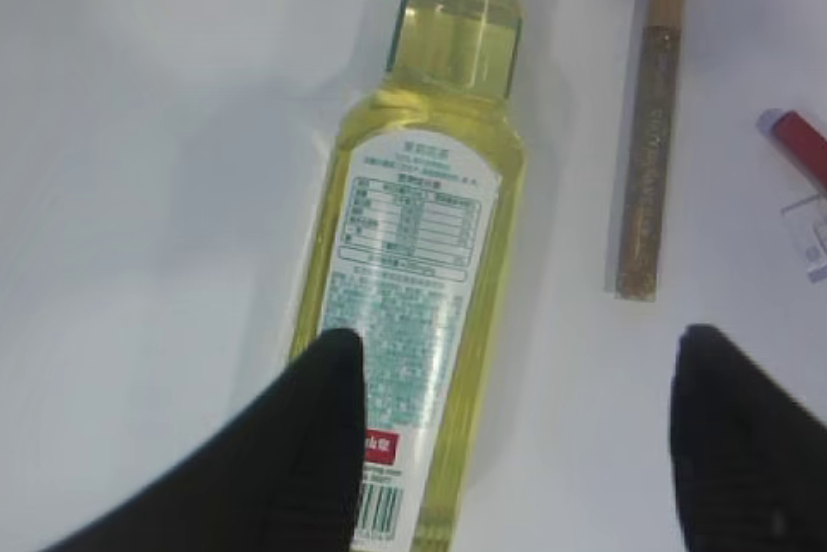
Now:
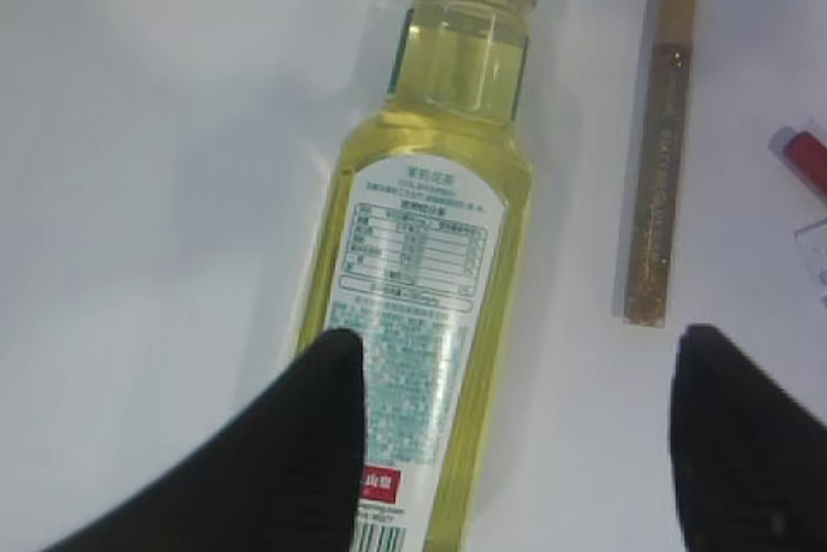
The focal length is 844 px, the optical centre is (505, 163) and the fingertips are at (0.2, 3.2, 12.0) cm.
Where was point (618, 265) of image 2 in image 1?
[609, 240]
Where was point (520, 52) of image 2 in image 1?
[513, 33]
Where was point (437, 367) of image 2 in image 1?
[434, 334]
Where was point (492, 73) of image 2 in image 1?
[486, 53]
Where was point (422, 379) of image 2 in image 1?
[419, 346]
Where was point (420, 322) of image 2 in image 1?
[417, 291]
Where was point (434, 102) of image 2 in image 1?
[430, 80]
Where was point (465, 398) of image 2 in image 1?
[460, 366]
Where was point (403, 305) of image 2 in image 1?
[400, 275]
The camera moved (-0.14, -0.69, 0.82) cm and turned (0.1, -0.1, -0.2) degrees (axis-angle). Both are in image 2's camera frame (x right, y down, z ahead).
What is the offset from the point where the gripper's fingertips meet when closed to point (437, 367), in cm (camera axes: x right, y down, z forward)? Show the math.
Same point in image 1: (434, 334)
Lens distortion: small
Without the rotation = (434, 334) rotated by (-0.1, 0.1, 0.2) degrees = (435, 335)
Shift in y = 335 − 367 = -32 px
Pixels from centre = 335 − 163 = 172 px
Depth = (focal length × move down − pixels from centre × move ahead) / shift = (844 × (-0.69) − 172 × 0.82) / (-32) = (-582.36 − 141.04) / (-32) = -723.4 / (-32) = 22.6 cm
Right of the camera = (x − centre x) × depth / focal length = (437 − 505) × 22.6 / 844 = -1.8 cm
Down from the camera = (y − centre y) × depth / focal length = (367 − 163) × 22.6 / 844 = 5.5 cm
From the fingertips = (right, down, depth) − fingertips = (-1.8, 5.5, 22.6) − (0.2, 3.2, 12.0) = (-2.0, 2.3, 10.6) cm
Would closing now pinch that exact spot? no
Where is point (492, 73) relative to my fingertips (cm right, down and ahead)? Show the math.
Same point in image 1: (486, 53)
Lens distortion: small
Without the rotation = (486, 53) rotated by (-0.1, 0.1, 0.2) degrees = (488, 54)
Shift in y = 54 − 73 = -19 px
Pixels from centre = 54 − 163 = -109 px
Depth = (focal length × move down − pixels from centre × move ahead) / shift = (844 × (-0.69) − (-109) × 0.82) / (-19) = (-582.36 − (-89.38)) / (-19) = -492.98 / (-19) = 25.9 cm
Right of the camera = (x − centre x) × depth / focal length = (492 − 505) × 25.9 / 844 = -0.4 cm
Down from the camera = (y − centre y) × depth / focal length = (73 − 163) × 25.9 / 844 = -2.8 cm
From the fingertips = (right, down, depth) − fingertips = (-0.4, -2.8, 25.9) − (0.2, 3.2, 12.0) = (-0.6, -6.0, 13.9) cm
Would closing now pinch that exact spot? no
